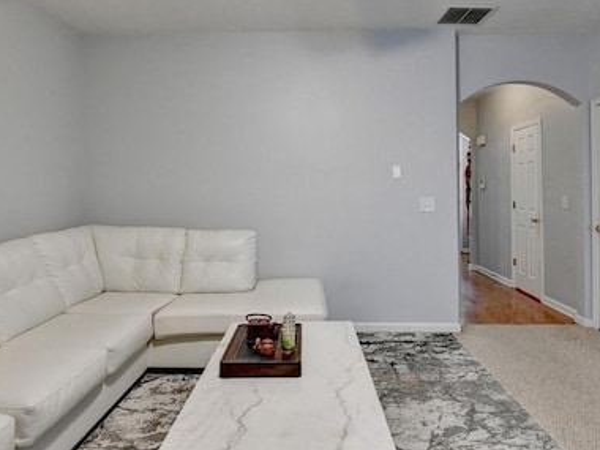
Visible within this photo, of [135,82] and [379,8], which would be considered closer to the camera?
[379,8]

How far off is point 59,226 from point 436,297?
3162 mm

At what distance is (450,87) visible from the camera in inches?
142

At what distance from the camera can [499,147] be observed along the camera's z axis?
18.6 feet

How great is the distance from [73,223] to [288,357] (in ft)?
8.70

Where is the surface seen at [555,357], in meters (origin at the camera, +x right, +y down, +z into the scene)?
(1.87, 0.96, 3.14)

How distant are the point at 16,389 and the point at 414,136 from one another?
124 inches

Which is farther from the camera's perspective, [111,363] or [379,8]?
[379,8]

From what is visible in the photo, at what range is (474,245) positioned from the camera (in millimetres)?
6800

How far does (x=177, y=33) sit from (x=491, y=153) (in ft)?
14.5

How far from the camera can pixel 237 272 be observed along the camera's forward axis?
340 centimetres

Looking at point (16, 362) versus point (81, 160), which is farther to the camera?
point (81, 160)

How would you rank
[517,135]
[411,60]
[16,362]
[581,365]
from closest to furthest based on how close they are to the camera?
[16,362], [581,365], [411,60], [517,135]

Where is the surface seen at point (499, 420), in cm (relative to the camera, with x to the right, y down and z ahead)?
(107, 104, 234)

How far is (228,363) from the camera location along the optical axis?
1889 mm

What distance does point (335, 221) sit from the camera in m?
3.78

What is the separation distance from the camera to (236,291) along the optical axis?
11.1 ft

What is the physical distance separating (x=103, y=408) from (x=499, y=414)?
2145 mm

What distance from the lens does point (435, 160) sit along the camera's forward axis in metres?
3.68

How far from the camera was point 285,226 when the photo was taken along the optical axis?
3.80m

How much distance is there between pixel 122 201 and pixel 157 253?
2.46 ft

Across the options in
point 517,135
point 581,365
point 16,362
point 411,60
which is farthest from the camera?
point 517,135

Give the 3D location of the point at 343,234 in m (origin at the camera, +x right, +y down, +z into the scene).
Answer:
(0.39, 0.07, 3.79)
